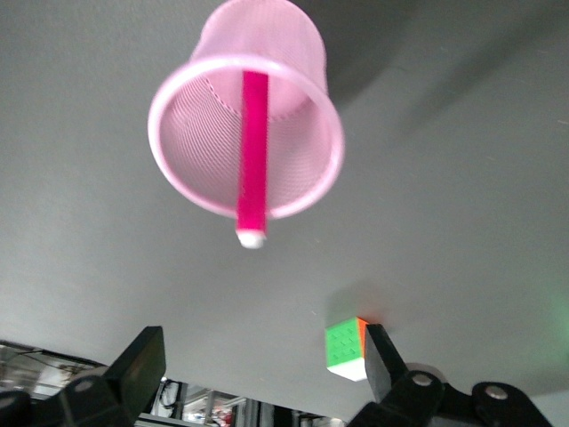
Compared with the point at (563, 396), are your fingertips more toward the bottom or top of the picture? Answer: top
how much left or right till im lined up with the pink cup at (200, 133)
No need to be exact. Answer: 4 cm to the left
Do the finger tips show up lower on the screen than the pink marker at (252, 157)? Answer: yes
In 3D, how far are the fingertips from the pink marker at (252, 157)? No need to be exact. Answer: 9 cm
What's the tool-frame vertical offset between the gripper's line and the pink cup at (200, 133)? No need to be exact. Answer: 11 cm up
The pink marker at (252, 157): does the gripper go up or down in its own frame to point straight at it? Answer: up
